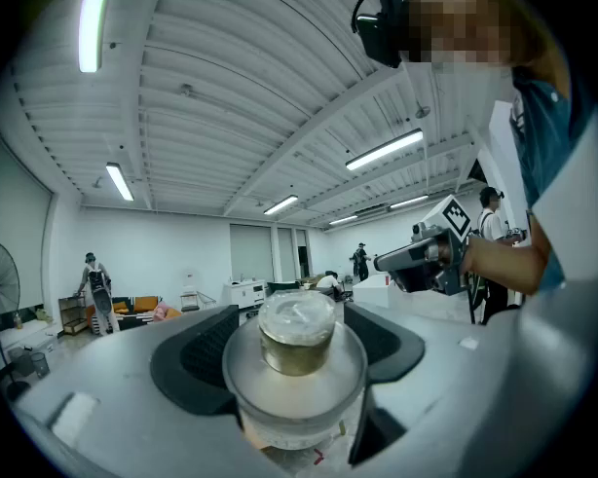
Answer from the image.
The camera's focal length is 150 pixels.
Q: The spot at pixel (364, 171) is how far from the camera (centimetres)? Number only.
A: 297.9
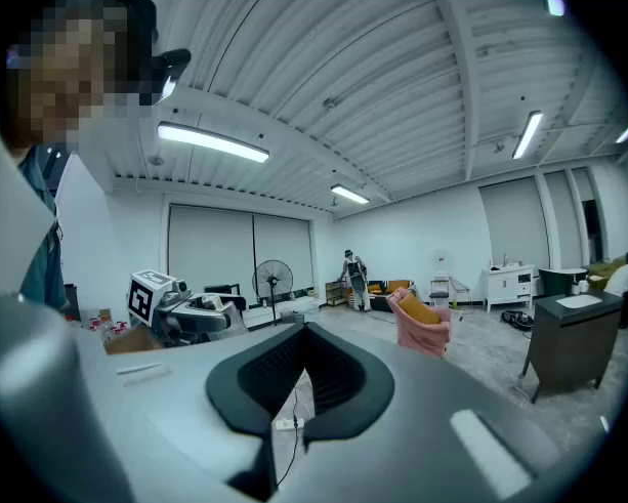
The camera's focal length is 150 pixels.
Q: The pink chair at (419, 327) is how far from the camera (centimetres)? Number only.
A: 128.3
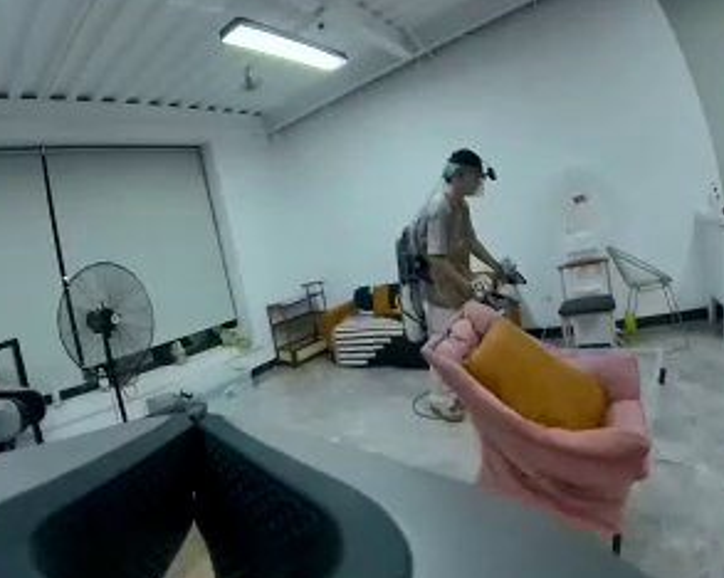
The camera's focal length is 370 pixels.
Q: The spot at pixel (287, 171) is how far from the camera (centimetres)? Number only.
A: 455.9
